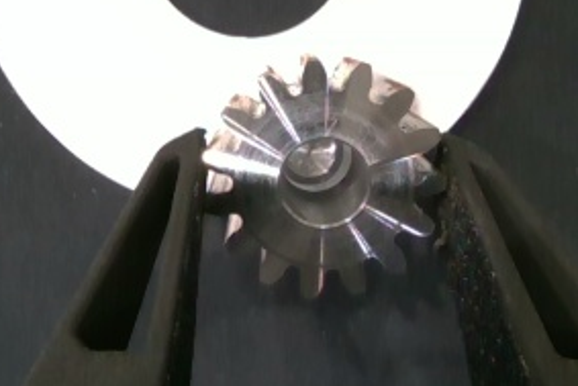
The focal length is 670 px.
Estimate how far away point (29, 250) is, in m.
0.17
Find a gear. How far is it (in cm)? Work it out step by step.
Location: (315, 162)
Edges: (230, 225), (426, 123)
Size in pixels = sqrt((426 - 230)^2 + (225 - 123)^2) = 221 px
Actual size ≈ 3.9 cm
Depth = focal length * actual size / size in pixels = 670 * 3.9 / 221 = 11.8 cm
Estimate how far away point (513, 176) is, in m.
0.17
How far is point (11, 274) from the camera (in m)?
0.17
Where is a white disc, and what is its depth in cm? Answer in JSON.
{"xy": [125, 74], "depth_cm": 16.2}
